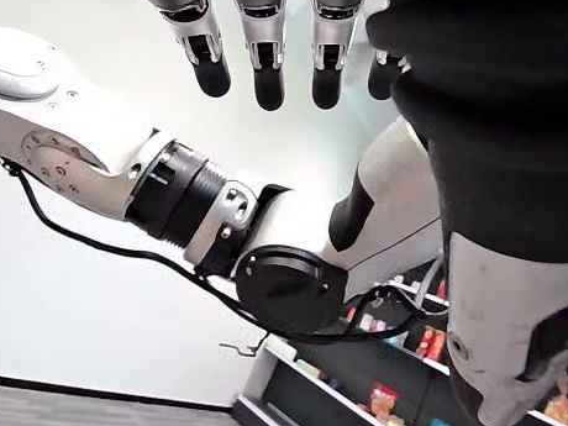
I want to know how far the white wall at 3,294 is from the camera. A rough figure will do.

Maybe 71 inches.

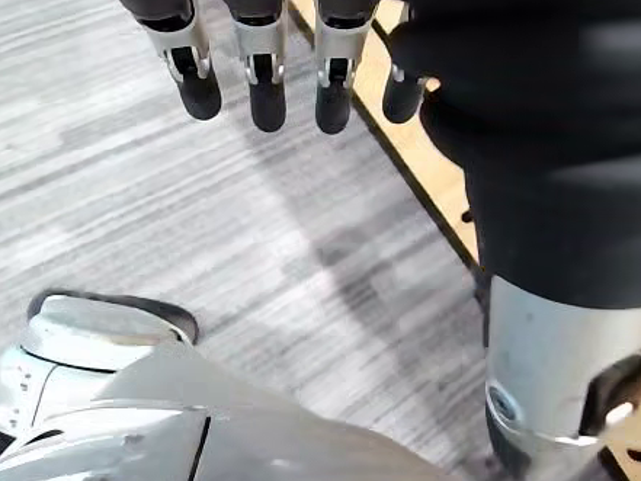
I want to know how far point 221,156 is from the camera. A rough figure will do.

Maybe 23 inches.

